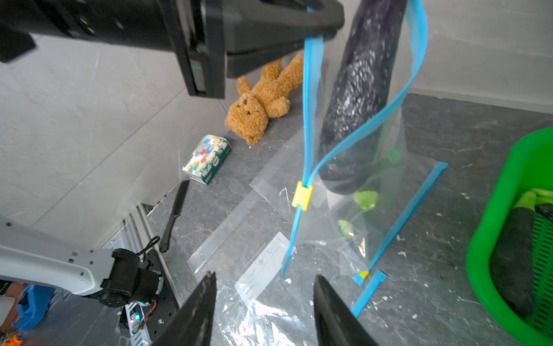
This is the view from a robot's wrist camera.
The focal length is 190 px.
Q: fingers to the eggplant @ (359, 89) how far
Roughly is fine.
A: 11 cm.
